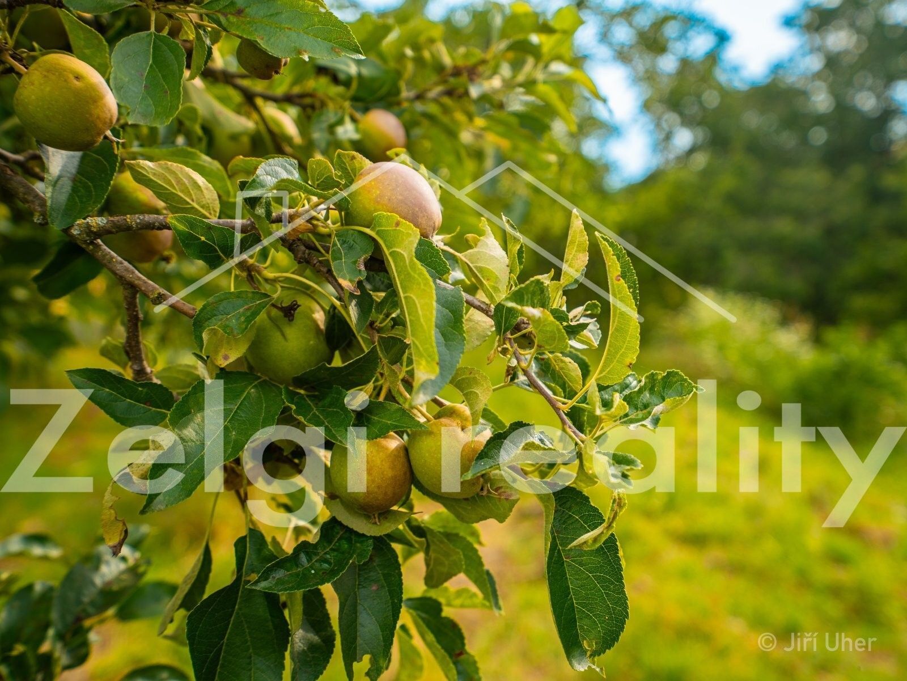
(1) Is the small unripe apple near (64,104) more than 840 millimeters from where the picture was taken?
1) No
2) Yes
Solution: 1)
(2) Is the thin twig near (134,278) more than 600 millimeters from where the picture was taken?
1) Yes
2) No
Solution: 2)
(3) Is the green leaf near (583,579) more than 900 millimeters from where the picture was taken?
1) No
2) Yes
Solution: 1)
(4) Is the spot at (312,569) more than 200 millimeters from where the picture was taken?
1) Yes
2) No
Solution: 1)
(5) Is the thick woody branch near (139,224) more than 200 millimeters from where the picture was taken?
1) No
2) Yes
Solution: 2)
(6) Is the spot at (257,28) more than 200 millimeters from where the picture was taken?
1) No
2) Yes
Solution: 2)
